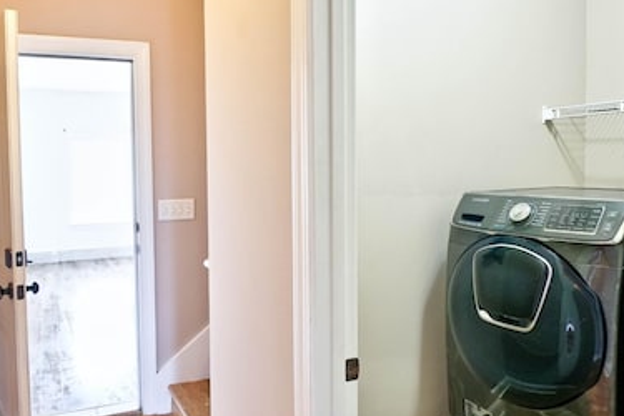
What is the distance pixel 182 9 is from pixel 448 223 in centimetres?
187

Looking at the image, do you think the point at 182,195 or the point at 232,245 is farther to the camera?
the point at 182,195

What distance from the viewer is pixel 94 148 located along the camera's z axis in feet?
22.1

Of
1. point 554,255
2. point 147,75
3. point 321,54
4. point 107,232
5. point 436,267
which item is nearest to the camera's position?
point 321,54

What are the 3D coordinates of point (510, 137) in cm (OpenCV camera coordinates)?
(86, -32, 237)

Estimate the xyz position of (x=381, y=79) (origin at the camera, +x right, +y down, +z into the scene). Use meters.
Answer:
(0.27, -0.53, 2.08)

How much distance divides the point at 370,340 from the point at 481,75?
48.3 inches

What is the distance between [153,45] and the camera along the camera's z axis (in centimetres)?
275

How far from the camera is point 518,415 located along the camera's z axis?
1.89 m

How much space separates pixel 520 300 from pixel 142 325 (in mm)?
1976

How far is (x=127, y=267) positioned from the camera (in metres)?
6.71

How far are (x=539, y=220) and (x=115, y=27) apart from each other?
2.26m

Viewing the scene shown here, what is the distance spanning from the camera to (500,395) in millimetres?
1935

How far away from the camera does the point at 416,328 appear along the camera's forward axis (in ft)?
7.37

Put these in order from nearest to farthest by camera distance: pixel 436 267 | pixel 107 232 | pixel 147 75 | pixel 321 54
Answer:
pixel 321 54 → pixel 436 267 → pixel 147 75 → pixel 107 232

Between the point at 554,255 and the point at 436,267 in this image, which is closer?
the point at 554,255

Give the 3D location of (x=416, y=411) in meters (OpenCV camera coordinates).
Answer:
(0.43, 0.86, 2.28)

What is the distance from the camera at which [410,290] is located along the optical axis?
86.9 inches

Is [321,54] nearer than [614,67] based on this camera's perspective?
Yes

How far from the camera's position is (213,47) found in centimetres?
178

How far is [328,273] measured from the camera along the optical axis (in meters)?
1.26

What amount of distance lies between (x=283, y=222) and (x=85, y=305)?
452 cm

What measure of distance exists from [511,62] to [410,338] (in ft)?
4.22
